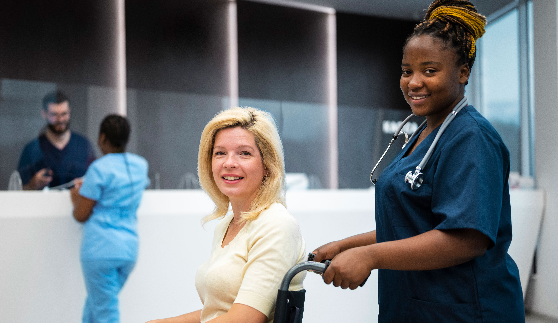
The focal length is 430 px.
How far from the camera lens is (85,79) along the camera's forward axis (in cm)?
358

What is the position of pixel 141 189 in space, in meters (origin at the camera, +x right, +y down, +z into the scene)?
(-0.76, 0.16, 2.40)

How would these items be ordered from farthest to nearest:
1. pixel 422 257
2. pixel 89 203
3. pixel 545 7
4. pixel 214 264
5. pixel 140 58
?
1. pixel 140 58
2. pixel 545 7
3. pixel 89 203
4. pixel 214 264
5. pixel 422 257

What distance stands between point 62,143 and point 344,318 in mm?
2466

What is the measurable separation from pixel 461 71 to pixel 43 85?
336 cm

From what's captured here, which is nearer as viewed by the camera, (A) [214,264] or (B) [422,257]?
(B) [422,257]

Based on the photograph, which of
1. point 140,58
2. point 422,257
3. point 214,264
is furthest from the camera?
point 140,58

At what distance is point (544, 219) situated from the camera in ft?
10.2

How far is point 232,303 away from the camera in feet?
3.36

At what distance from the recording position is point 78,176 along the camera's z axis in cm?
343

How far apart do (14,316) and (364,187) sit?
322 centimetres

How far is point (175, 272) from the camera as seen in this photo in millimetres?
2371

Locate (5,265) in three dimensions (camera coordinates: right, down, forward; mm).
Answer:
(-1349, 513, 2139)

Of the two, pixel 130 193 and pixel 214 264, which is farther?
pixel 130 193

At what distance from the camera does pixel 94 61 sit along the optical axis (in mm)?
3611

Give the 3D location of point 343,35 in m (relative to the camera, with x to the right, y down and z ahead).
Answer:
(0.67, -1.31, 4.48)

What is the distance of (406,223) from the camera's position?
0.96 m

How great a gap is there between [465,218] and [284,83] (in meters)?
3.60

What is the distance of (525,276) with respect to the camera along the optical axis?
10.2 ft

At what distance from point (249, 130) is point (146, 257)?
1.51m

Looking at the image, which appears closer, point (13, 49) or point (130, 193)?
point (130, 193)

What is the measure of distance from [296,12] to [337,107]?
1027 mm

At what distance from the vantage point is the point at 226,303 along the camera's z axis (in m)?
1.03
